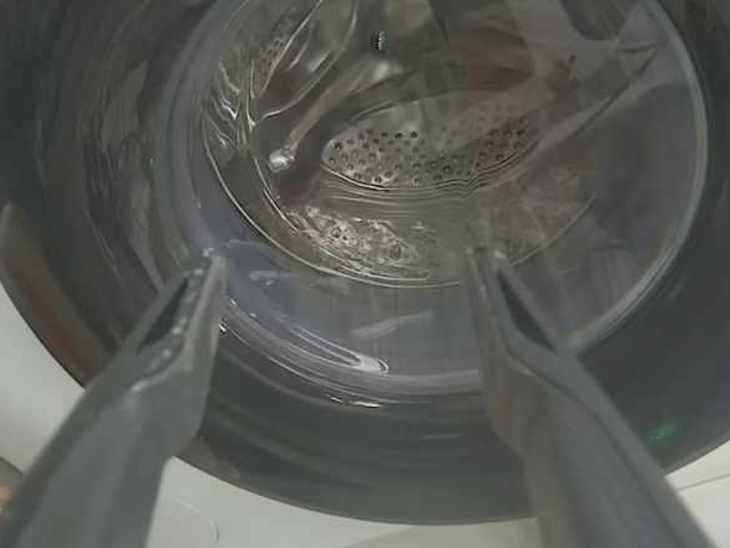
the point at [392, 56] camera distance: 36.0cm.
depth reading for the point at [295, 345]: 44.1cm.
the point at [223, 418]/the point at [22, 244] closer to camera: The point at [22, 244].
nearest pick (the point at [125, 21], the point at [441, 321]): The point at [125, 21].
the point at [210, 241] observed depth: 41.1cm.
